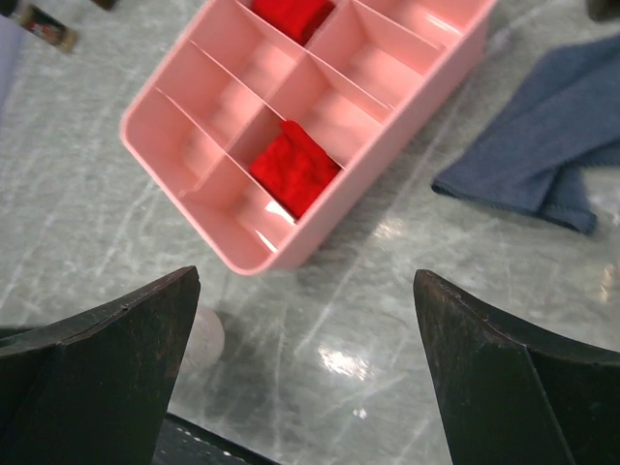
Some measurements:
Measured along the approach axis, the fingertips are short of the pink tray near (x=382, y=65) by twenty-nine centimetres.
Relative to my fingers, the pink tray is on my right.
